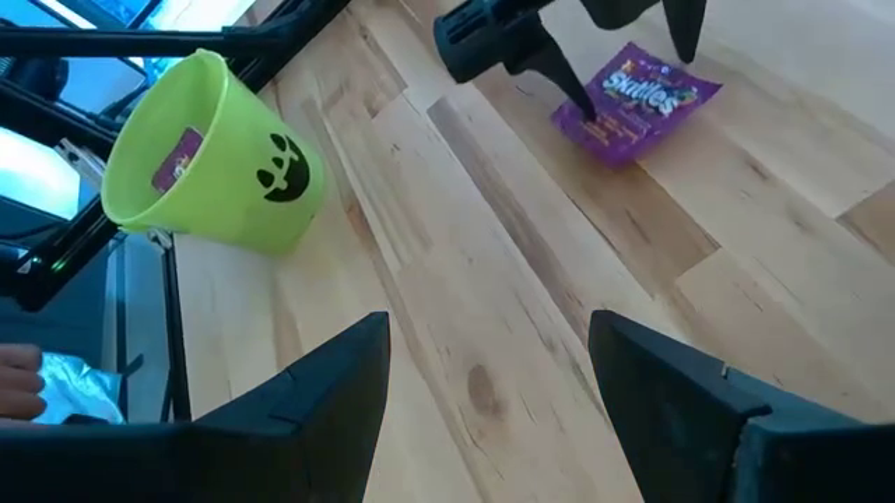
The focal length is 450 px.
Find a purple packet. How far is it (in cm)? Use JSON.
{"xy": [645, 92], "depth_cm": 27.5}
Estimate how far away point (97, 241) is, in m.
0.588
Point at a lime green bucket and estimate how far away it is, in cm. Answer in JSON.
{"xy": [244, 200], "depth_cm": 34.2}
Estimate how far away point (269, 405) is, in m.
0.062
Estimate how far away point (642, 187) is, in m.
0.264
